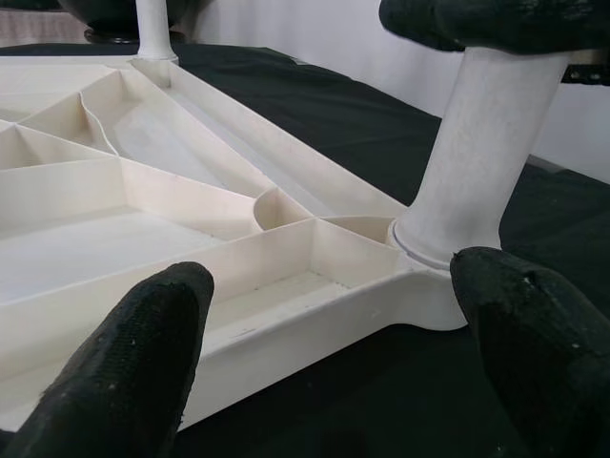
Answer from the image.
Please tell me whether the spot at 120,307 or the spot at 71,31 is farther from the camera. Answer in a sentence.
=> The spot at 71,31 sits farther back.
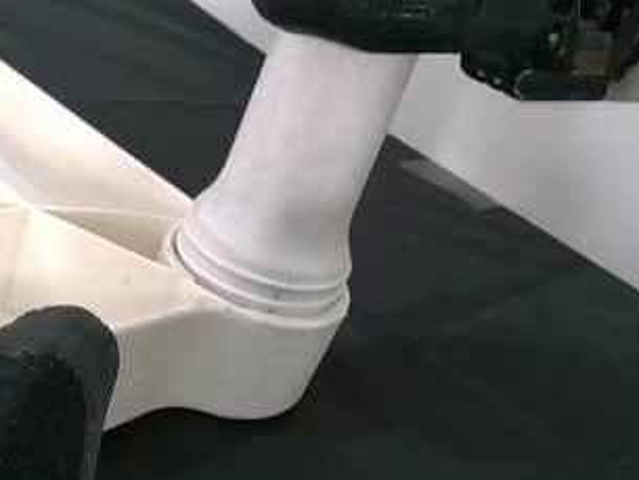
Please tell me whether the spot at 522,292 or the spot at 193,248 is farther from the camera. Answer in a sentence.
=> The spot at 522,292 sits farther back.
